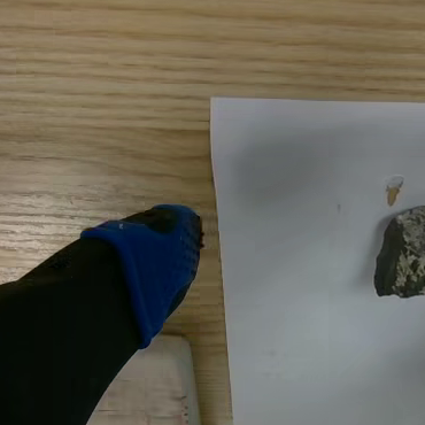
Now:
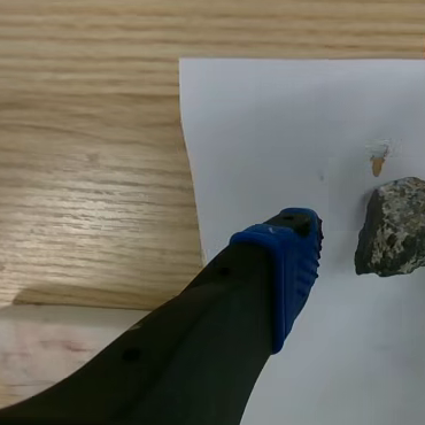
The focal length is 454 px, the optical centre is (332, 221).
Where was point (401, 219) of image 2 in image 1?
[421, 246]
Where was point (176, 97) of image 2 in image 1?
[206, 132]
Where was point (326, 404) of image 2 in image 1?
[335, 416]
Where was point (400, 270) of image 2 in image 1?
[421, 291]
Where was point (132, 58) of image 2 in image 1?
[164, 95]
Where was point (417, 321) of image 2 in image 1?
[423, 335]
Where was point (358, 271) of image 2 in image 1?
[380, 293]
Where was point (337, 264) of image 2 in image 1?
[355, 287]
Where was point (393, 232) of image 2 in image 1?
[416, 258]
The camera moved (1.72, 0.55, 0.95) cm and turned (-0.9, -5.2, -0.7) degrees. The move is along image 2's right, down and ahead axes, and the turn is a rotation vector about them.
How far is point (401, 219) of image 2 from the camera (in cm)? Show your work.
Same point in image 1: (421, 246)
Lens distortion: small
With the camera's turn undone = (421, 246) rotated by (0.9, 5.2, 0.7) degrees = (464, 241)
Parallax in x = 464 - 401 = 63 px
Pixels from centre = 464 - 332 = 132 px
Depth = (focal length × move right - pixels from centre × move ahead) / parallax = (454 × 1.72 - 132 × 0.95) / 63 = (780.88 - 125.4) / 63 = 655.48 / 63 = 10.4 cm
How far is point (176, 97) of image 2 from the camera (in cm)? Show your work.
Same point in image 1: (206, 132)
Lens distortion: small
With the camera's turn undone = (206, 132) rotated by (0.9, 5.2, 0.7) degrees = (250, 125)
Parallax in x = 250 - 176 = 74 px
Pixels from centre = 250 - 332 = -82 px
Depth = (focal length × move right - pixels from centre × move ahead) / parallax = (454 × 1.72 - (-82) × 0.95) / 74 = (780.88 - (-77.9)) / 74 = 858.78 / 74 = 11.6 cm
